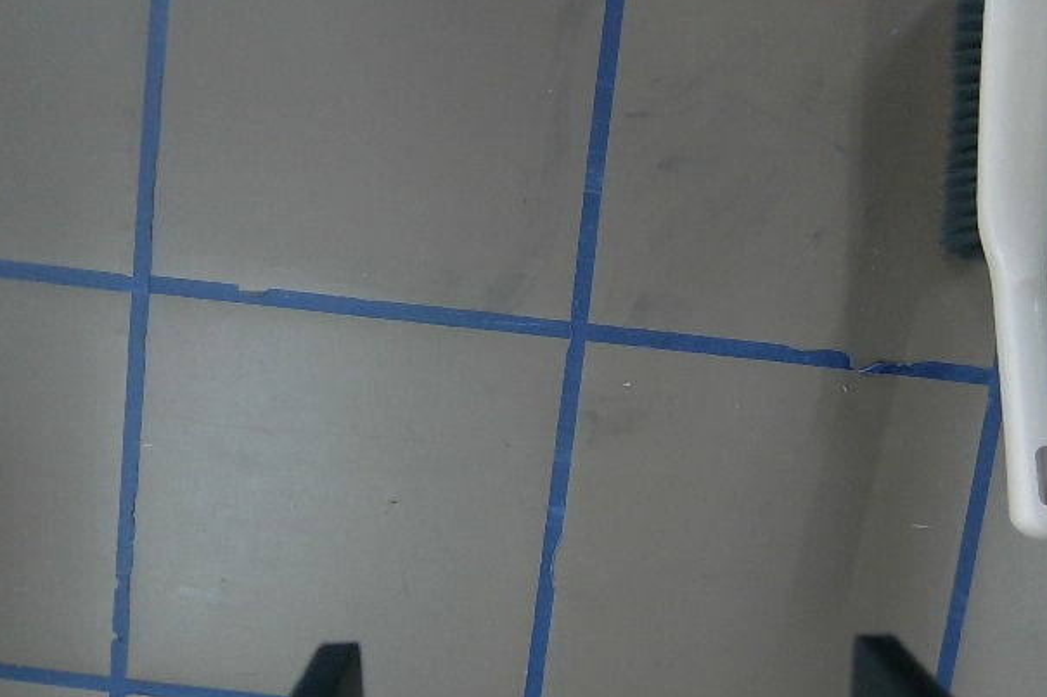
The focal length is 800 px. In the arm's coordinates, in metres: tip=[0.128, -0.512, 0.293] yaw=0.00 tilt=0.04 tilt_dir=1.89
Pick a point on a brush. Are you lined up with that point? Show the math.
Brush: at (1011, 19)
Where the gripper would land: (573, 440)
Offset right in the image: about 0.208 m
Offset up in the image: about 0.209 m
Image right, in the arm's axes = (cos(yaw), sin(yaw)) = (cos(0.00), sin(0.00)) = (1.000, 0.000)
Image up, in the arm's axes = (-sin(yaw), cos(yaw)) = (0.000, 1.000)
Move = offset right * image right + offset up * image up = 0.208 * (1.000, 0.000) + 0.209 * (0.000, 1.000) = (0.208, 0.209) m
Target = tip + move = (0.128, -0.512) + (0.208, 0.209) = (0.336, -0.303) m
Distance to move = sqrt(0.208^2 + 0.209^2) = 0.295 m
Lined up (within 0.02 m)? 0.295 >= 0.02, so no
